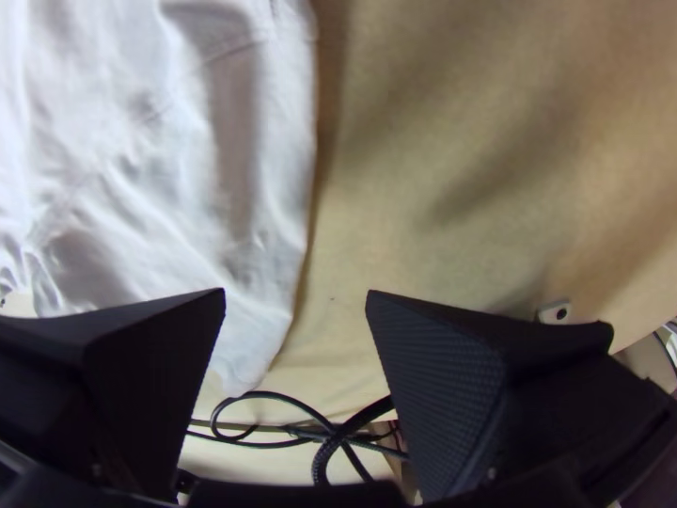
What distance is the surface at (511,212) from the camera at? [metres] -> roughly 0.12 metres
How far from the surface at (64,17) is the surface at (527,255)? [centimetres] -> roughly 24 centimetres
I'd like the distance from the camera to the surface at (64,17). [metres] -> roughly 0.07 metres
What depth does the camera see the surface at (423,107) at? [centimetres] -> roughly 10 centimetres
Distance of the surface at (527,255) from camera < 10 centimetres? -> no
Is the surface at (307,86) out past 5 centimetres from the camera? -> yes
